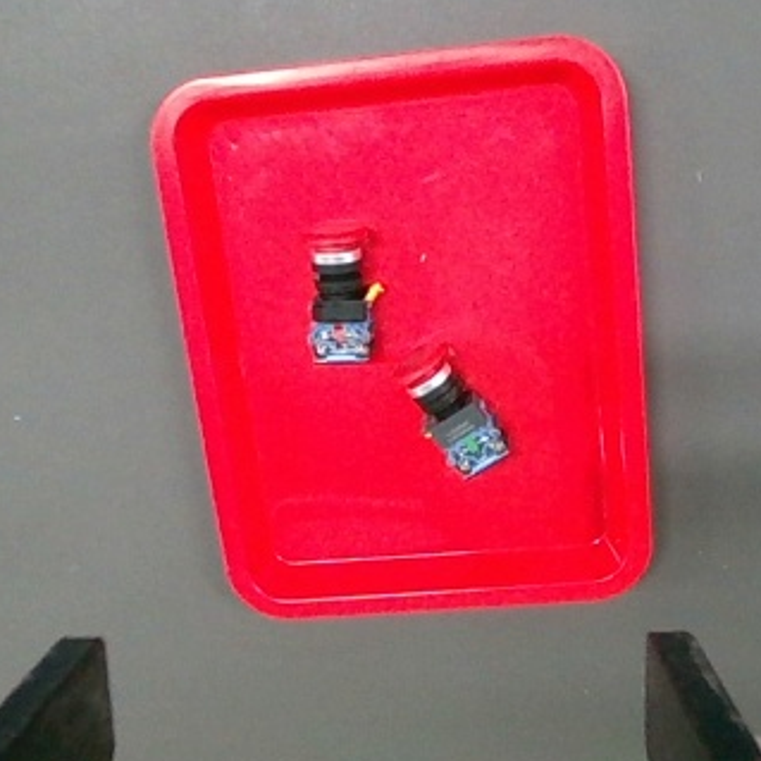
the red tray near 483,163 breadth (inches) = 10.5
the red tray near 483,163 distance from lens (inches) = 21.2
